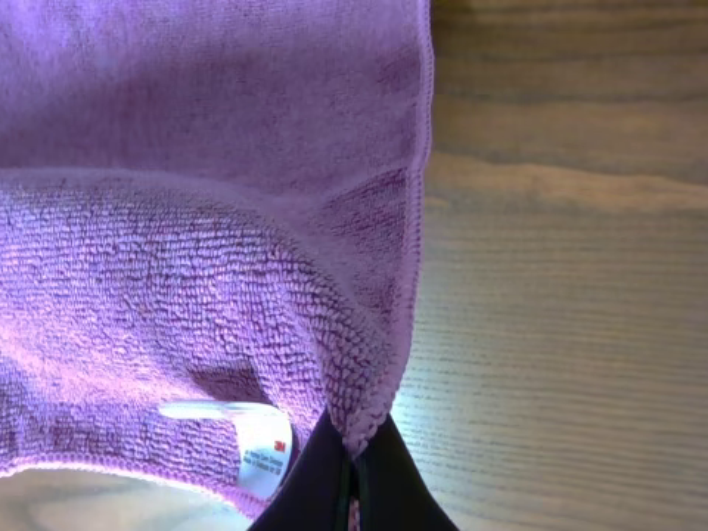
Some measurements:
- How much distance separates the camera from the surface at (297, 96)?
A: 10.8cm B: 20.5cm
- B: 20.5cm
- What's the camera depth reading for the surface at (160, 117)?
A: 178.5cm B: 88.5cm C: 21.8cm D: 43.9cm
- C: 21.8cm
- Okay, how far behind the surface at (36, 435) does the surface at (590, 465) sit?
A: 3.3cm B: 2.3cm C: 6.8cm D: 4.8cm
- C: 6.8cm
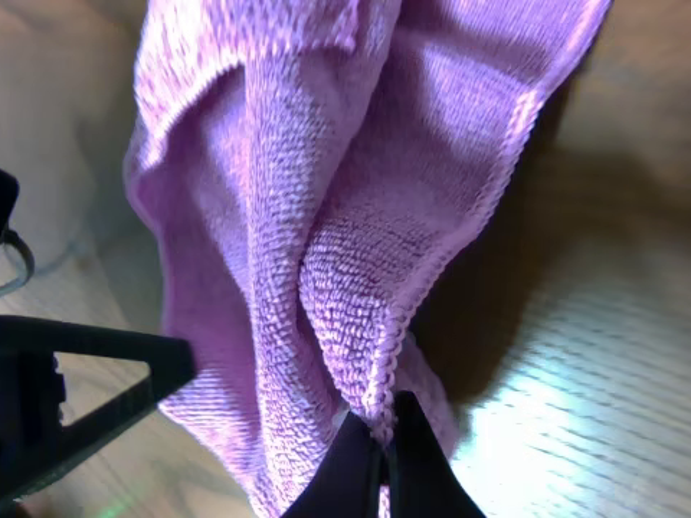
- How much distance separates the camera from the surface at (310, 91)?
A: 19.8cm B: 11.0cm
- B: 11.0cm
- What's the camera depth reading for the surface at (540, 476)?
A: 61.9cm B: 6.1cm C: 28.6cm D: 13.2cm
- D: 13.2cm
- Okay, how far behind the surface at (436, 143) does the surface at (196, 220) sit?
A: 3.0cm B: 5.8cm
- B: 5.8cm
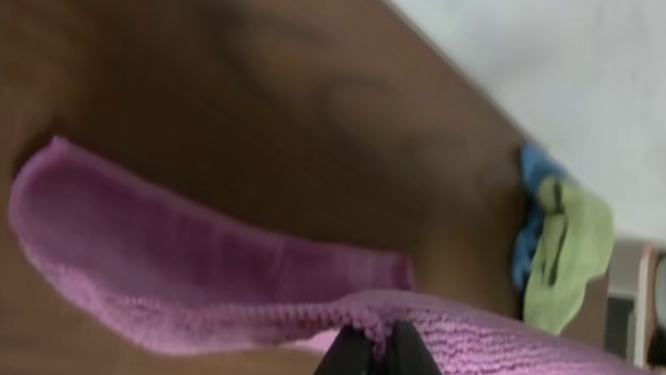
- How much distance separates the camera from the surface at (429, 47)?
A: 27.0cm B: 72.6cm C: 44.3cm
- C: 44.3cm
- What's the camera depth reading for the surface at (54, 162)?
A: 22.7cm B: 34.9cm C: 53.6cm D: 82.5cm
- A: 22.7cm
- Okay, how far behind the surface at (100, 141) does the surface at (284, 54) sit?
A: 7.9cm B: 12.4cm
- A: 7.9cm
